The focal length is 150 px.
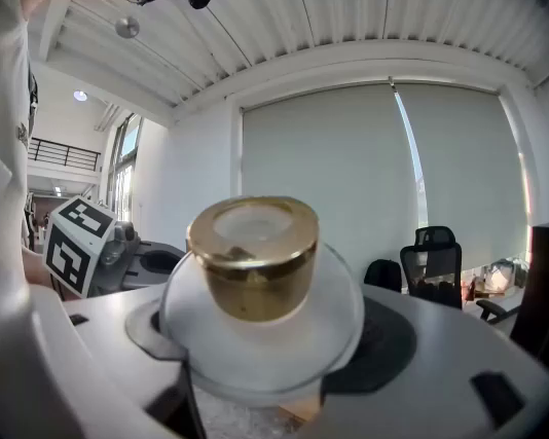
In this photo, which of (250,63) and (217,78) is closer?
(250,63)

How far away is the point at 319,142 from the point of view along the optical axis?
1469mm

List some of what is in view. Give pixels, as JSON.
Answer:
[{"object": "shiny gold lid", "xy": [254, 249]}, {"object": "container", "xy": [254, 335]}]

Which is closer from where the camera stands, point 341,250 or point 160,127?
point 341,250

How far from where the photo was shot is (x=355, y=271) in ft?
4.596

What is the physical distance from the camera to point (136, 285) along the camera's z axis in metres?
0.119

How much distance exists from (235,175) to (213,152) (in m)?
0.415

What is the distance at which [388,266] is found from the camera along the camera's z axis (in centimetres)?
116.7

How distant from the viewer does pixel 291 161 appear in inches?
61.99

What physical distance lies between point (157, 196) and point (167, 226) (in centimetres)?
55.4

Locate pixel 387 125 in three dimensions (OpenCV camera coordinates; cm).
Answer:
(116.0, -90.8, 122.3)

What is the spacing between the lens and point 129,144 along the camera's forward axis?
3.459 meters

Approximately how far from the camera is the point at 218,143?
5.407 ft

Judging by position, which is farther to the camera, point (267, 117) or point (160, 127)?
point (160, 127)

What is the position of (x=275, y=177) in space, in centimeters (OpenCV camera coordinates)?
(0.8, -45.7, 164.0)

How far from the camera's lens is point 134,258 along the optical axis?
143 mm

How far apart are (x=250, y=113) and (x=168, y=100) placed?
137.5 centimetres

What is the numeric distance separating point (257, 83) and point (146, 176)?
8.035 feet
